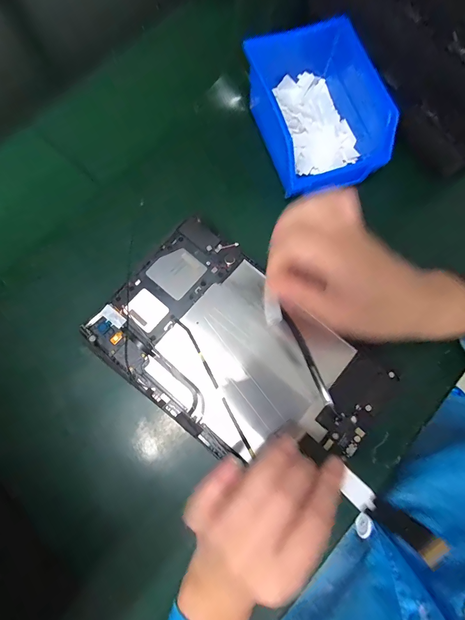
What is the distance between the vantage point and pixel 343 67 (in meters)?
0.333

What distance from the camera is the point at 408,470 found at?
28.6 cm

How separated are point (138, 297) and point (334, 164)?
9.57 inches

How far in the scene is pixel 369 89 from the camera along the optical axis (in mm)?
312

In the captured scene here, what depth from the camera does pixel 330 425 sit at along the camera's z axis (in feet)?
0.884

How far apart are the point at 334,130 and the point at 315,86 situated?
2.47 inches

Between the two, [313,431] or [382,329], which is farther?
[313,431]

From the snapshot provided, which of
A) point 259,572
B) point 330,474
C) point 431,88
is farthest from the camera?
point 431,88

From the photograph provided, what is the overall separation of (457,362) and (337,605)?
0.228m

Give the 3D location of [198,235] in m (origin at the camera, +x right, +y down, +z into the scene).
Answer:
(-0.031, -0.069, 0.305)

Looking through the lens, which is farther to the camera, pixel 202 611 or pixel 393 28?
pixel 393 28

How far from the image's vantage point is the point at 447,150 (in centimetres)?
32.2

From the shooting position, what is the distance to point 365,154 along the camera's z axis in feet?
1.113

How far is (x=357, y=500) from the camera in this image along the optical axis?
20.2 centimetres

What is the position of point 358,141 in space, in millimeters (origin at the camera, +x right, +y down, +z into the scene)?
(132, -177, 346)

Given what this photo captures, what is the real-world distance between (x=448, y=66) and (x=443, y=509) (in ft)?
1.177

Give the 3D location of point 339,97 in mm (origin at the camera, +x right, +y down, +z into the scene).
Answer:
(114, -227, 351)

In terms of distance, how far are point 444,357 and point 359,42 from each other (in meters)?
0.303

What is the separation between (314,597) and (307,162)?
418 millimetres

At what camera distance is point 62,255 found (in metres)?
0.446

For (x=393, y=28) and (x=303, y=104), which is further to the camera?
(x=303, y=104)

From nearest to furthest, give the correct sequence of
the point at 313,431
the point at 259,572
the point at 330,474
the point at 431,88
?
1. the point at 259,572
2. the point at 330,474
3. the point at 313,431
4. the point at 431,88

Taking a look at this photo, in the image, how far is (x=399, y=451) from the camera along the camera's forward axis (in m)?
0.291
